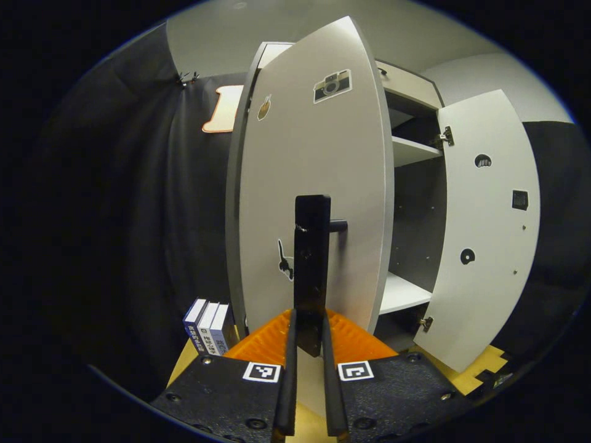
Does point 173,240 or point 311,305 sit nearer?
point 311,305

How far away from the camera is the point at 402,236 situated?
0.546 meters

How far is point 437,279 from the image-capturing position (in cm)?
37.3

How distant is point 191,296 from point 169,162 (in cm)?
65.2

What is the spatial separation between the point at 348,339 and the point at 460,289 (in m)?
0.401

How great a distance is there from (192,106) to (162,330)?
3.513 ft

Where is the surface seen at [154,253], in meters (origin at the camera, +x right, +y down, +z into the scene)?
(-0.554, 0.136, 0.616)

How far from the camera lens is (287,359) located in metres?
0.075

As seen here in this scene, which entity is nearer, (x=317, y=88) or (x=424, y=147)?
(x=317, y=88)

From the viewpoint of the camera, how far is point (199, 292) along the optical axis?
735 mm

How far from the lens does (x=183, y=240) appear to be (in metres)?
0.702

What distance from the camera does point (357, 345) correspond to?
0.082m

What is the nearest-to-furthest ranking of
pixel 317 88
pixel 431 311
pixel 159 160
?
pixel 317 88
pixel 431 311
pixel 159 160

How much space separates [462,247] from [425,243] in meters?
0.137

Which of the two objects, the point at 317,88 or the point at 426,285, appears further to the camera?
the point at 426,285

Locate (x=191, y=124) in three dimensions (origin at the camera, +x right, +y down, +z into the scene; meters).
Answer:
(-0.446, -0.462, 0.651)

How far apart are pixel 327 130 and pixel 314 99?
1.80 inches

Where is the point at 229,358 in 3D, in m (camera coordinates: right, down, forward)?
(-0.033, 0.073, 0.068)

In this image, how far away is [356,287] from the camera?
127 mm

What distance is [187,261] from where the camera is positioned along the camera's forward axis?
0.714 metres

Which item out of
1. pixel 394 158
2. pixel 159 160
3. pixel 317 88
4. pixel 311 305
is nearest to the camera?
pixel 311 305

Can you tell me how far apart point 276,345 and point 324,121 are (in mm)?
182

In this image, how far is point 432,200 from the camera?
41.2 cm
